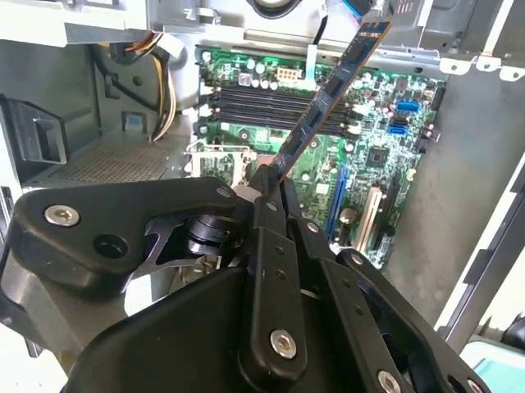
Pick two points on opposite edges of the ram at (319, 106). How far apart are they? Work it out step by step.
True size ≈ 8.0 cm
Endpoints: (276, 170), (379, 21)
Apparent size = √((379 - 276)² + (170 - 21)²) = 181 px
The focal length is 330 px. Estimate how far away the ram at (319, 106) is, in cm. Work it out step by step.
Distance = focal length · true size / apparent size = 330 · 8.0 / 181 = 14.6 cm
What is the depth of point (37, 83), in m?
0.225
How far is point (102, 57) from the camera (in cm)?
32.0
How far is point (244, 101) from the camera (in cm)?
32.6
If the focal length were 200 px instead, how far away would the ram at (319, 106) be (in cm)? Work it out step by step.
Distance = focal length · true size / apparent size = 200 · 8.0 / 181 = 8.8 cm
